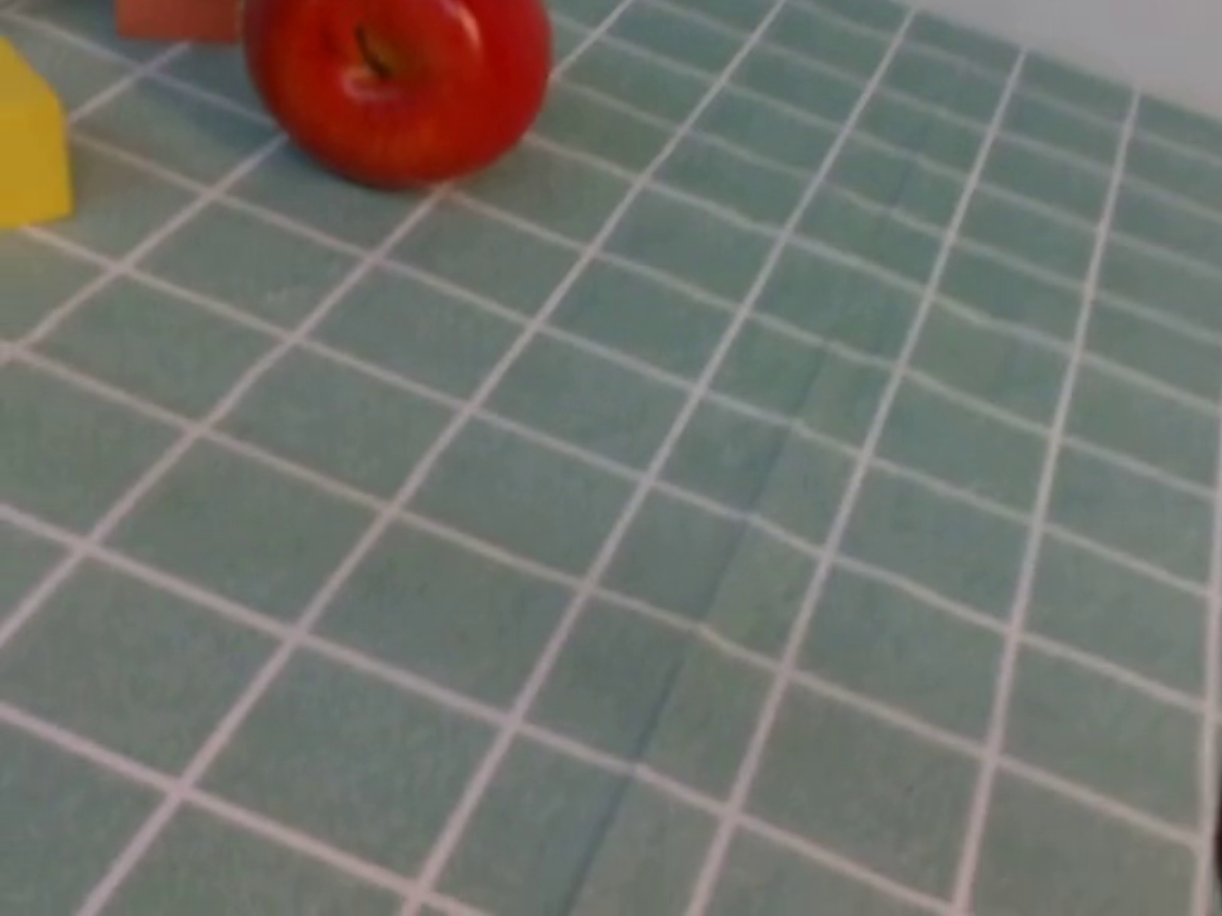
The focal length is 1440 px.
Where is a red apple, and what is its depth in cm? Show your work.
Location: (400, 37)
Edge pixels: (251, 75), (541, 2)
Apparent size = √((541 - 251)² + (75 - 2)²) = 299 px
Physical size ≈ 8.2 cm
Depth = focal length × physical size / apparent size = 1440 × 8.2 / 299 = 39.5 cm
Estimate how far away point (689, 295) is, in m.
0.428
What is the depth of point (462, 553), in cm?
33.3
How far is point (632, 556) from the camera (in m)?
0.344
